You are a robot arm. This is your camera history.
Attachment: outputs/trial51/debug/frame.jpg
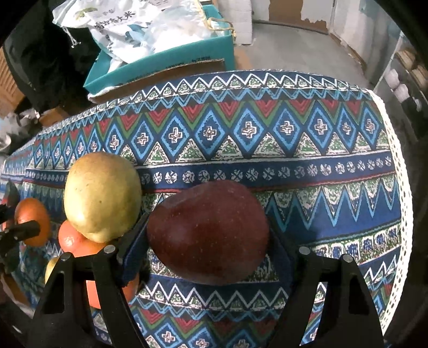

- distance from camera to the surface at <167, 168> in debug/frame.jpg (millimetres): 153
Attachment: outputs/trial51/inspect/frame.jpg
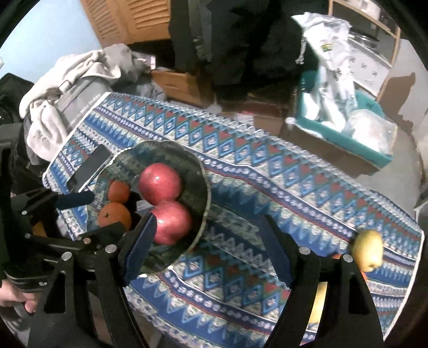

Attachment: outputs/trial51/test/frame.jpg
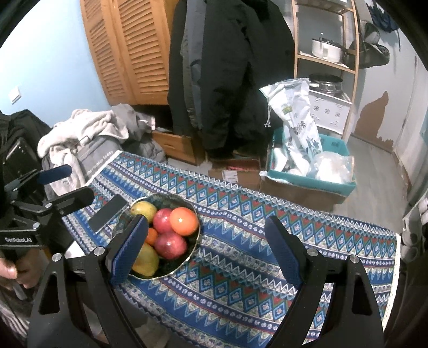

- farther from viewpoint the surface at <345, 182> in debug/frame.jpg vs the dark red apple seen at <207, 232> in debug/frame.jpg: surface at <345, 182> in debug/frame.jpg
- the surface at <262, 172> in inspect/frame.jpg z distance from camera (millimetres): 266
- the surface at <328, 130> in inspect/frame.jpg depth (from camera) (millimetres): 340
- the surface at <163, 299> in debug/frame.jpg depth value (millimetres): 117
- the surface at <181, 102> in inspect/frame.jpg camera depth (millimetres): 884
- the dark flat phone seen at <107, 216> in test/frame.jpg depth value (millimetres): 447
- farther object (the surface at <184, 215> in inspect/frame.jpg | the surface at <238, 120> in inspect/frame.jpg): surface at <238, 120> in inspect/frame.jpg
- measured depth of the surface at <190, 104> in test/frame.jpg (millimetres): 640
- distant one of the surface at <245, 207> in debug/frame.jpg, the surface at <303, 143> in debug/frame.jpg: surface at <303, 143> in debug/frame.jpg
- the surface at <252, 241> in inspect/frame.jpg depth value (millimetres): 231
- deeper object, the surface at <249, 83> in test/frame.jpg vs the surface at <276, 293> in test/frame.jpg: surface at <249, 83> in test/frame.jpg
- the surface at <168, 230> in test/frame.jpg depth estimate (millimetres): 364
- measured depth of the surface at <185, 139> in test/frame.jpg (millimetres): 941
